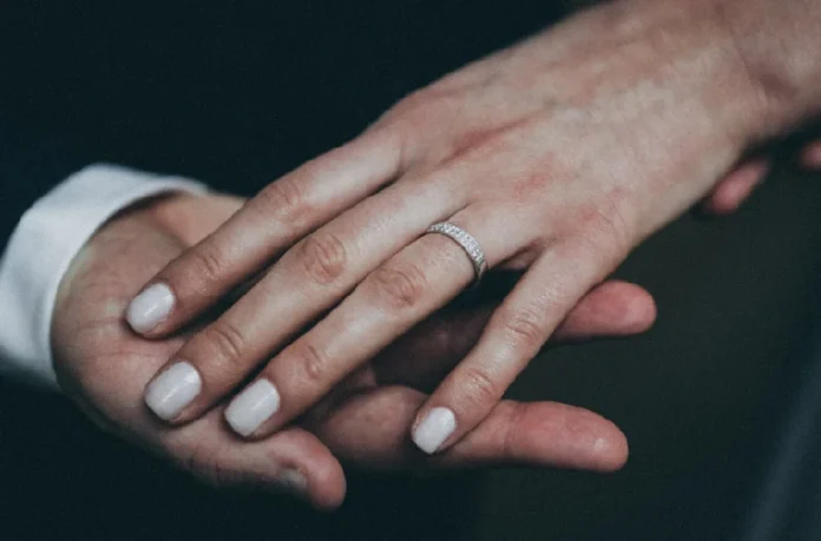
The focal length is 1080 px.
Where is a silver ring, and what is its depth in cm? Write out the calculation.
Position in the image: (464, 244)
Opposite edges: (440, 222), (486, 269)
Span in the image = √((486 - 440)² + (269 - 222)²) = 66 px
Physical span ≈ 1.7 cm
Depth = focal length × physical span / span in the image = 1080 × 1.7 / 66 = 27.8 cm
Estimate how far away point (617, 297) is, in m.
0.279
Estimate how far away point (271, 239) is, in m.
0.282
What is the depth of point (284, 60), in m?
0.350
